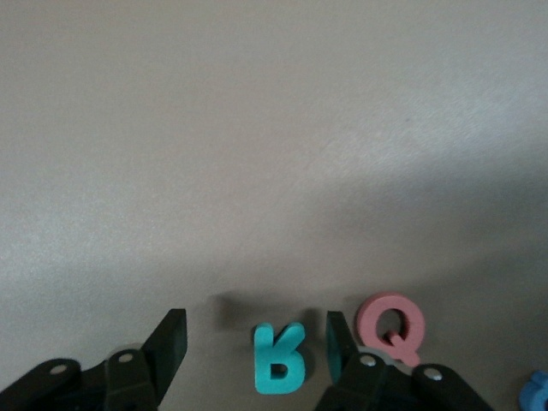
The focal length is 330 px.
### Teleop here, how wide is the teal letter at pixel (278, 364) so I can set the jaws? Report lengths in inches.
It measures about 0.9 in.

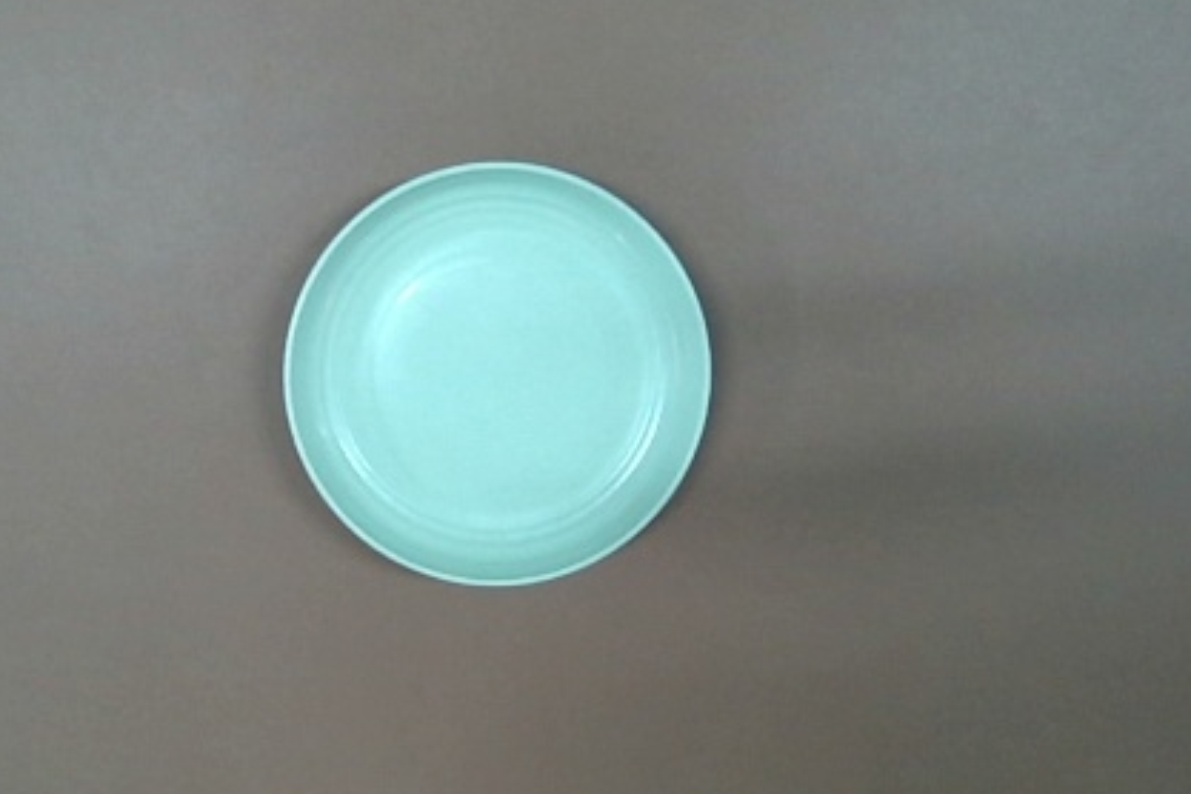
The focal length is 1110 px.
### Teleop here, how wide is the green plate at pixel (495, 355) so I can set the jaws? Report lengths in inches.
It measures about 7.8 in.

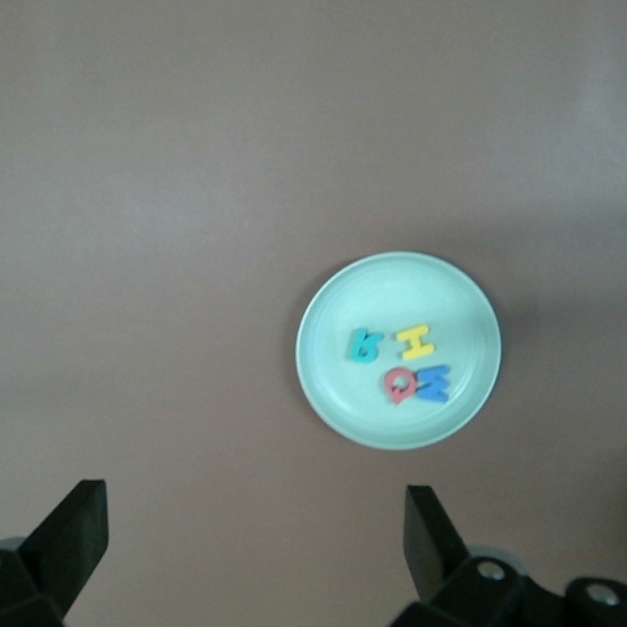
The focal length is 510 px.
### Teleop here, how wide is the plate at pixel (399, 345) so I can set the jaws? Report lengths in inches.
It measures about 7.9 in.

